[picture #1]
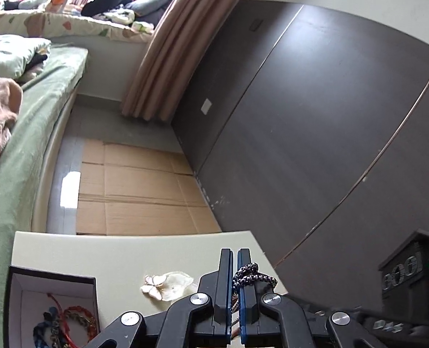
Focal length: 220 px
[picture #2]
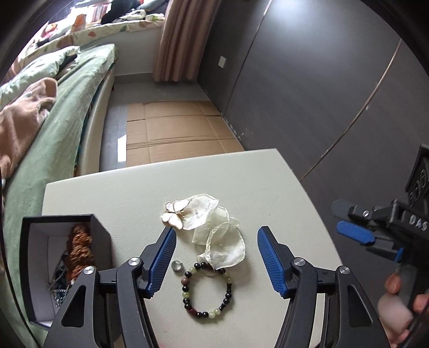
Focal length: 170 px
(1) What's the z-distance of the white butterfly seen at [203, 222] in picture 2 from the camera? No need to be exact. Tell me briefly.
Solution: Maybe 18 cm.
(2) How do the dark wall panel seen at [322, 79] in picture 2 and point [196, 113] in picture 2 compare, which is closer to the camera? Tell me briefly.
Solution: Going with the dark wall panel seen at [322, 79] in picture 2.
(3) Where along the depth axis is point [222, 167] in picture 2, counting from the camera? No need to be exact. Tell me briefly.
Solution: Roughly 26 cm.
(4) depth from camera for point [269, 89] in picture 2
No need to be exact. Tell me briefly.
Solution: Roughly 70 cm from the viewpoint.
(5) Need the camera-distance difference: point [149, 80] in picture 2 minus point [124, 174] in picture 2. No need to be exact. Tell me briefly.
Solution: 103 cm behind.
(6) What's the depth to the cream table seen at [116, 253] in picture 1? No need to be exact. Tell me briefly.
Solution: 28 cm from the camera.
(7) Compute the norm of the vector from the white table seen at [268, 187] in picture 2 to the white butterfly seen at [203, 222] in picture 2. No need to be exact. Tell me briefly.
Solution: Roughly 14 cm in a straight line.
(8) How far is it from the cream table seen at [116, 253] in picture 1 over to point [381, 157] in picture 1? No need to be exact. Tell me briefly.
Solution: That's roughly 70 cm.
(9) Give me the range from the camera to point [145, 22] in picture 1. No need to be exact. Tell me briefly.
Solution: Roughly 131 cm.
